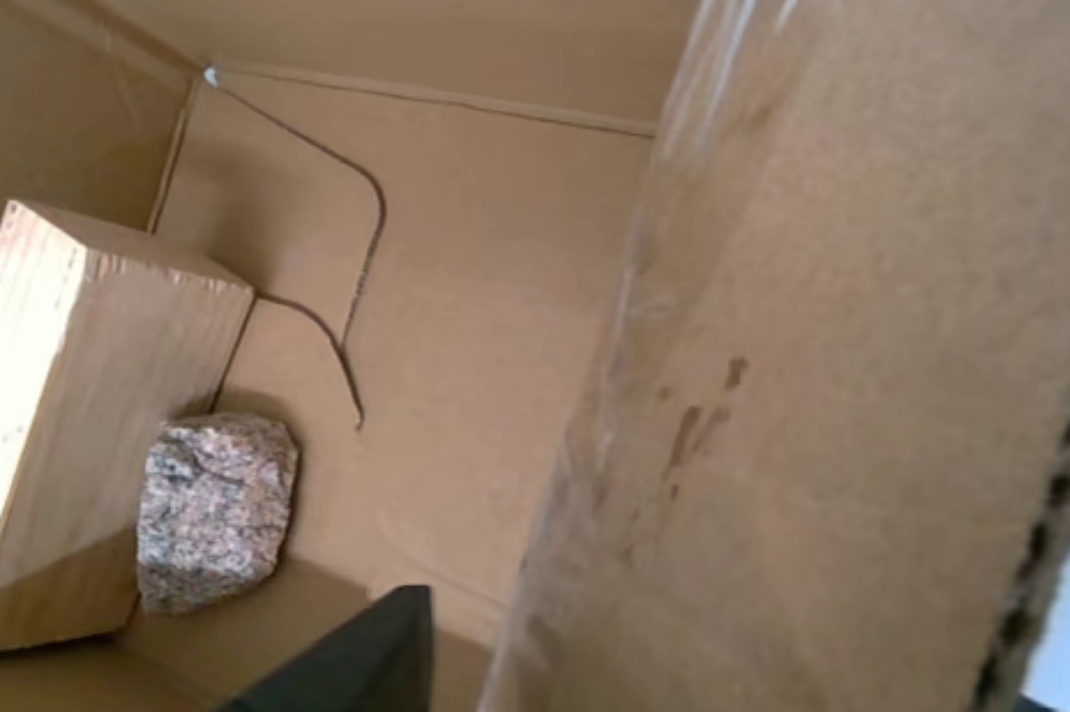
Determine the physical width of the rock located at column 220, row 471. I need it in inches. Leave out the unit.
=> 1.6
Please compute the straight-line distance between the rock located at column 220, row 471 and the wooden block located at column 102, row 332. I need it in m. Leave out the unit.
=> 0.047
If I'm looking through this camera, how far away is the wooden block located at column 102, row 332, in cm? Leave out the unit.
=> 23.7
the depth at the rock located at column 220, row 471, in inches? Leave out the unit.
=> 10.0
